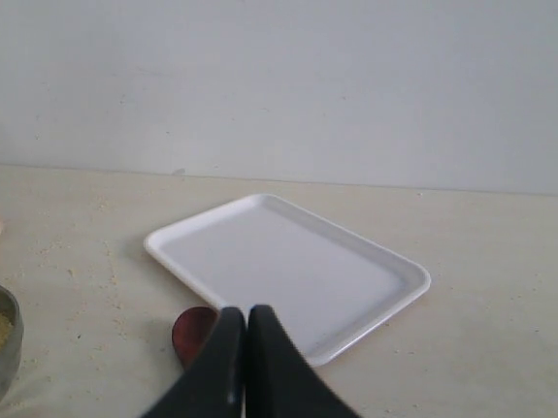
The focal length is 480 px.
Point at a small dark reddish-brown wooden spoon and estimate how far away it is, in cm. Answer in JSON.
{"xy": [194, 325], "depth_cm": 39.3}
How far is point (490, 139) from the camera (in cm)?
62.0
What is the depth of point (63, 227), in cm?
58.1
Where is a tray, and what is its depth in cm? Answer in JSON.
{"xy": [256, 249], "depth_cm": 52.9}
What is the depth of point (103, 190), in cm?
67.4
